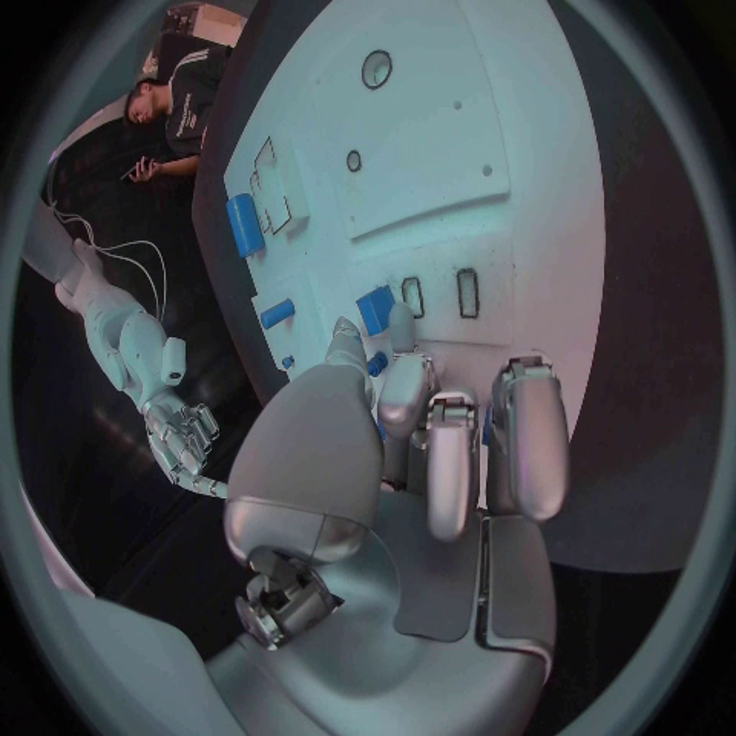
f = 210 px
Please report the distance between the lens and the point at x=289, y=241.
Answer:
19.2 cm
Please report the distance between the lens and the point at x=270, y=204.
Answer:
16.1 cm
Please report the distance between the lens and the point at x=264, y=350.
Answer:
35.7 cm
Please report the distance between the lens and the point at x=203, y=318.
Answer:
76.3 cm
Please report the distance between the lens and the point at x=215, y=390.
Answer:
88.1 cm
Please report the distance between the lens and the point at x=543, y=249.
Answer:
8.2 cm
